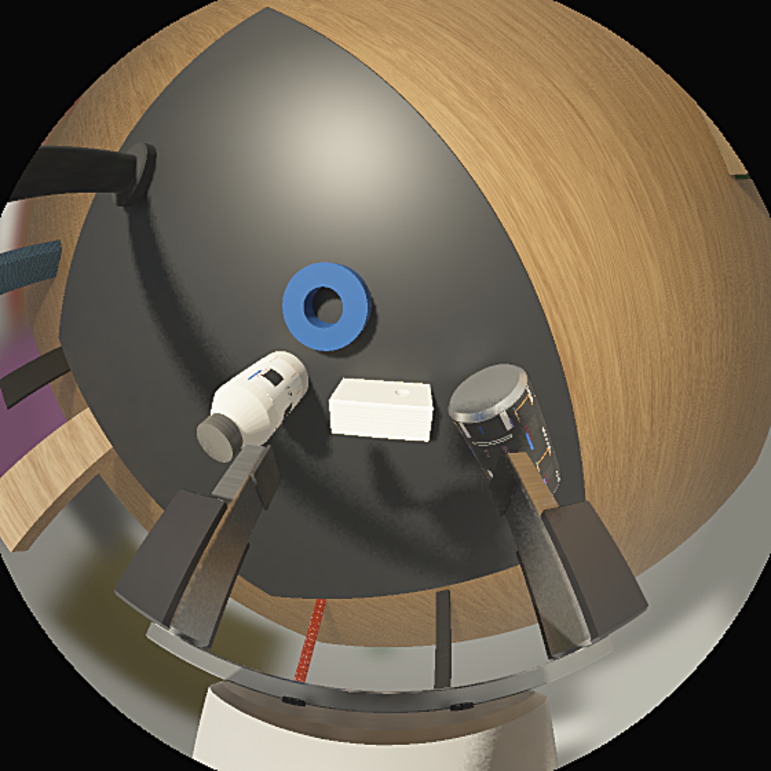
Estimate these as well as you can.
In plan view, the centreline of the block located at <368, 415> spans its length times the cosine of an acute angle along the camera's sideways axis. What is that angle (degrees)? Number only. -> 2
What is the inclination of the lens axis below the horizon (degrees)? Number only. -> 65
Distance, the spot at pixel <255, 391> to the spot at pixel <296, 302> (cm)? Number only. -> 7.5
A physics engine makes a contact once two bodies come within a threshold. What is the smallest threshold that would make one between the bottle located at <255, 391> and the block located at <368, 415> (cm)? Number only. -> 3.3
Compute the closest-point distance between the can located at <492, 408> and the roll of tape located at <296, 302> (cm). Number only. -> 8.7
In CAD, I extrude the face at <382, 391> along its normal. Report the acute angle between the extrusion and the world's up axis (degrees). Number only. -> 90
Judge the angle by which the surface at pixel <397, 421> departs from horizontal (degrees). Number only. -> 0
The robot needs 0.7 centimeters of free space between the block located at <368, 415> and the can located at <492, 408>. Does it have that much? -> yes
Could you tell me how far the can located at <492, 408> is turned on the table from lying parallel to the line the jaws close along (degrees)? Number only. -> 54
